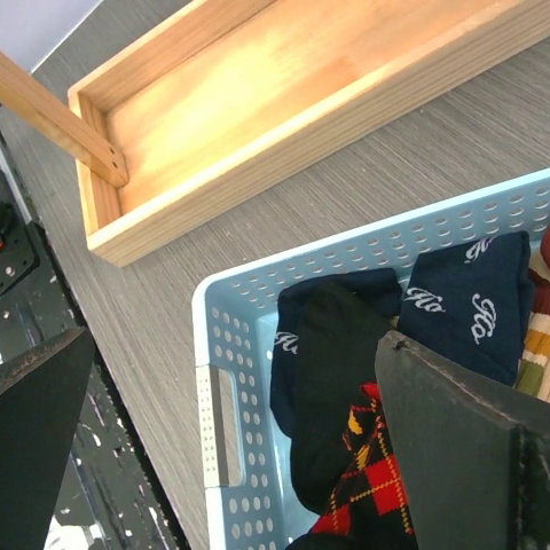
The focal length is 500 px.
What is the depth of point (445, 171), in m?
0.399
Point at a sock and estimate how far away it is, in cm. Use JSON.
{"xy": [469, 292], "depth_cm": 31.8}
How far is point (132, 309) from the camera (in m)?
0.497
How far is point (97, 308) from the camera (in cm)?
51.9
